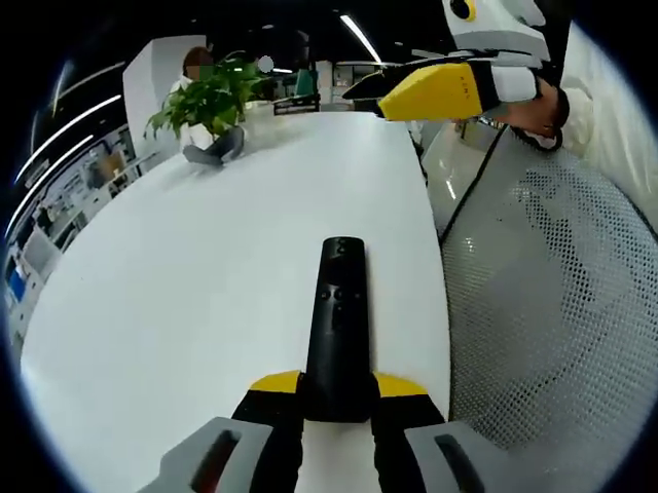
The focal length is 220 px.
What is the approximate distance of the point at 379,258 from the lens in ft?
0.654

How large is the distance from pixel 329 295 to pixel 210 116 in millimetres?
586

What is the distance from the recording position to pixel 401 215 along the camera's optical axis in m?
0.250

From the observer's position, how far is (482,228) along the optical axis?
17.6cm

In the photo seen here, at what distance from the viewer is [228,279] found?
0.186 metres

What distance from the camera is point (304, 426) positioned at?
0.102 metres

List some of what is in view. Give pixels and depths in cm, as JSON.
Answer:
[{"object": "white counter", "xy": [195, 267], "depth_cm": 19.8}]

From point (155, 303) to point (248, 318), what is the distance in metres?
0.120

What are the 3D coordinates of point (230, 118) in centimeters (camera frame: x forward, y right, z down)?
(42.0, -28.5, -37.8)

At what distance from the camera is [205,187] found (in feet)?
1.164

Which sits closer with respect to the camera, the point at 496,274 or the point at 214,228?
the point at 496,274

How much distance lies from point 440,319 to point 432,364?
0.037m

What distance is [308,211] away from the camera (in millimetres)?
260

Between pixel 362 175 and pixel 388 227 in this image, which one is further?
pixel 362 175

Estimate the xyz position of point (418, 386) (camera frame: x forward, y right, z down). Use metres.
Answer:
(0.090, 0.039, 0.061)

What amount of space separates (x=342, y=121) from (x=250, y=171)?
600mm

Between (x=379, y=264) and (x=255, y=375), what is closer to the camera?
(x=255, y=375)

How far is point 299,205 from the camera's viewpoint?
271mm
